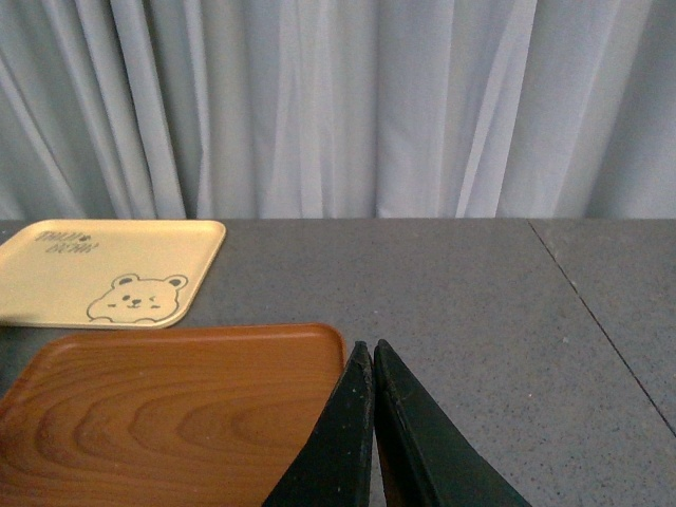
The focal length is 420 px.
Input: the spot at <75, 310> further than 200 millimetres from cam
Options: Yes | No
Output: Yes
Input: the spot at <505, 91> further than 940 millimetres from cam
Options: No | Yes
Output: No
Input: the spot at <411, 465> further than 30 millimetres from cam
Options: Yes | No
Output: Yes
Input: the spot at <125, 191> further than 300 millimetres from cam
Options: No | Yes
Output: Yes
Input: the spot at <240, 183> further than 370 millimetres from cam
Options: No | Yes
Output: Yes
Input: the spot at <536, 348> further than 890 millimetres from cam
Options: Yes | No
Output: No
